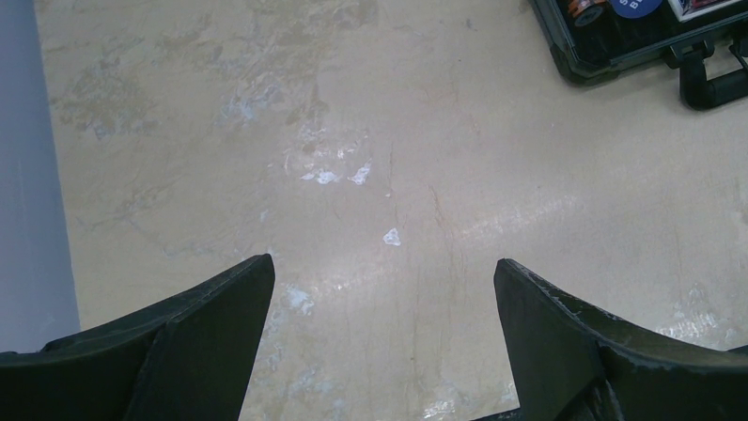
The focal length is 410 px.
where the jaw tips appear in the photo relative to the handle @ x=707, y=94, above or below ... Below
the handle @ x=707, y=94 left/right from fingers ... Right by 284 mm
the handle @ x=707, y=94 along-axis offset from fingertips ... 233 mm
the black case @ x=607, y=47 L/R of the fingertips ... Right
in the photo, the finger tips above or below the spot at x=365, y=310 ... Above
